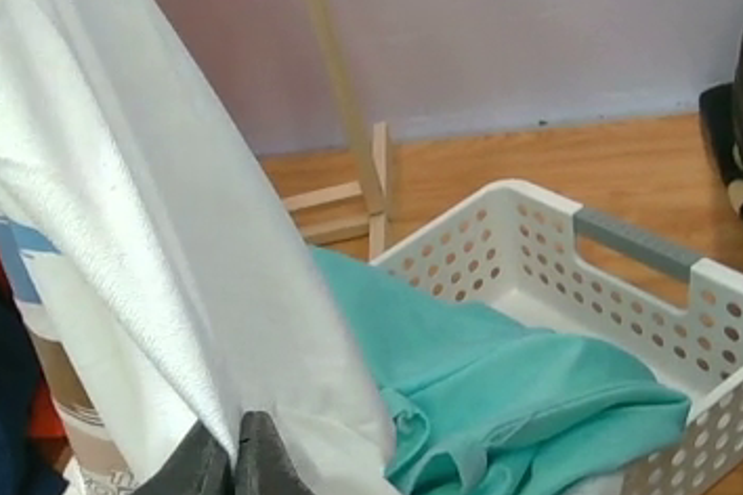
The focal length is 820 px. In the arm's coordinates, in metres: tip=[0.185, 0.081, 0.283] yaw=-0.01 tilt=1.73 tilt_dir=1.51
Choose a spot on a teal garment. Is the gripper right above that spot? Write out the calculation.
Teal garment: pixel (511, 412)
Going straight down, the gripper lands at: (237, 435)
Error right in the picture ~ 0.058 m
Error up in the picture ~ 0.136 m
Picture right, in the arm's axes = (cos(yaw), sin(yaw)) = (cos(-0.01), sin(-0.01)) = (1.000, -0.010)
Picture up, in the arm's axes = (-sin(yaw), cos(yaw)) = (0.010, 1.000)
Move = error right * picture right + error up * picture up = 0.058 * (1.000, -0.010) + 0.136 * (0.010, 1.000) = (0.059, 0.135) m
Target = tip + move = (0.185, 0.081) + (0.059, 0.135) = (0.244, 0.216) m
Length of the move = sqrt(0.059**2 + 0.135**2) = 0.147 m
Lined up (within 0.02 m)? 0.147 >= 0.02, so no
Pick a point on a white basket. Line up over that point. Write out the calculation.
White basket: pixel (500, 250)
Going straight down, the gripper lands at: (237, 435)
Error right in the picture ~ 0.087 m
Error up in the picture ~ 0.343 m
Picture right, in the arm's axes = (cos(yaw), sin(yaw)) = (cos(-0.01), sin(-0.01)) = (1.000, -0.010)
Picture up, in the arm's axes = (-sin(yaw), cos(yaw)) = (0.010, 1.000)
Move = error right * picture right + error up * picture up = 0.087 * (1.000, -0.010) + 0.343 * (0.010, 1.000) = (0.090, 0.342) m
Target = tip + move = (0.185, 0.081) + (0.090, 0.342) = (0.275, 0.423) m
Length of the move = sqrt(0.090**2 + 0.342**2) = 0.354 m
Already lined up (within 0.02 m)? 0.354 >= 0.02, so no
